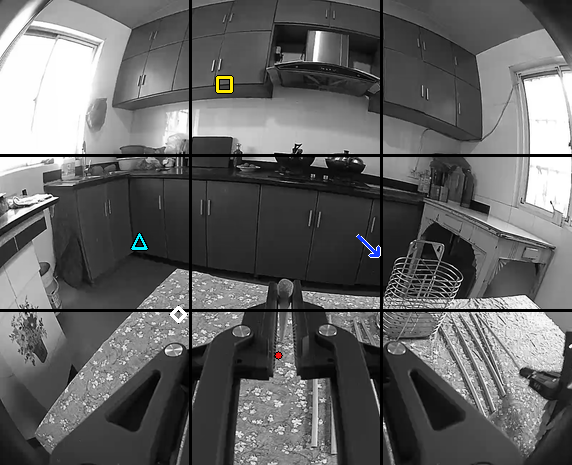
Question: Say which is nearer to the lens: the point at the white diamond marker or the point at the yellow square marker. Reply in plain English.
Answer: The point at the white diamond marker.

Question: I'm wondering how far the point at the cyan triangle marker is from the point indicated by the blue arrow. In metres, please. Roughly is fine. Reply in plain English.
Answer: Estimated: 2.0 m.

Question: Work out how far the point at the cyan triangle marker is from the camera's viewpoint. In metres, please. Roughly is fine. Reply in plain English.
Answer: It's 1.6 m away.

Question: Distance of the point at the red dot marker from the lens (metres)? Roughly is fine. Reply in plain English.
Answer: About 0.3 m.

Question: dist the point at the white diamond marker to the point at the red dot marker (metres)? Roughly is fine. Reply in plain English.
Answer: Around 0.2 m.

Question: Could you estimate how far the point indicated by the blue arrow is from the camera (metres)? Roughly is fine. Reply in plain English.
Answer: 1.5 m, roughly.

